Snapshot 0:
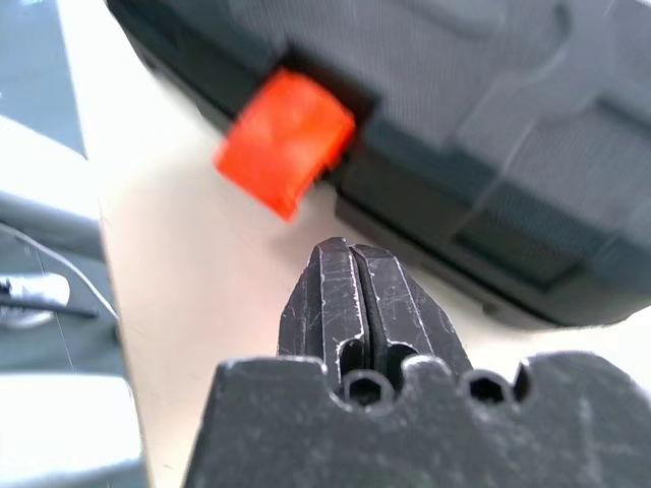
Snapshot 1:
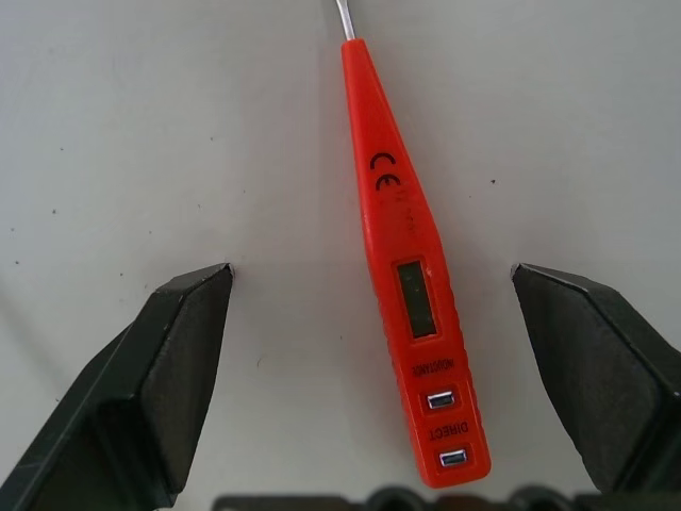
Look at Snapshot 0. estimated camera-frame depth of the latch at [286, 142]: 113 mm
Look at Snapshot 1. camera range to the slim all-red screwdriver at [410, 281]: 89 mm
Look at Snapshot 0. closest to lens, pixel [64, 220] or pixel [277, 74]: Pixel [277, 74]
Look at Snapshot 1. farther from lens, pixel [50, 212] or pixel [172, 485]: Pixel [50, 212]
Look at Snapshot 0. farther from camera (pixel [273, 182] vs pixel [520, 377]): Pixel [273, 182]
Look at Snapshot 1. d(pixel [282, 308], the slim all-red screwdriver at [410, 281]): 32 mm
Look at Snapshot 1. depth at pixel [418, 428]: 92 mm
